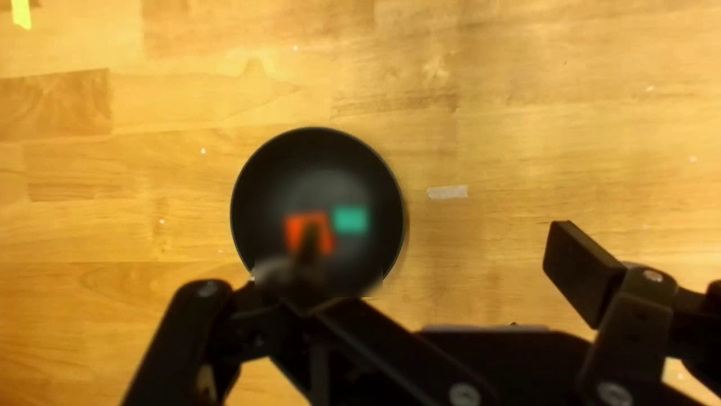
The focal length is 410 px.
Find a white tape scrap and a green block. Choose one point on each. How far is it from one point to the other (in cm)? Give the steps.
White tape scrap: at (446, 192), depth ≈ 42.3 cm
Green block: at (349, 215), depth ≈ 44.2 cm
Offset in the image plane ≈ 10.3 cm
Depth offset = 44.2 − 42.3 = 1.9 cm
Distance = √(offset in the image plane² + depth offset²) = √(10.3² + 1.9²) = 10.5 cm
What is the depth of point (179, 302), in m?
0.101
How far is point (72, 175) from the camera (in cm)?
50.4
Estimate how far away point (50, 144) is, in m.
0.506
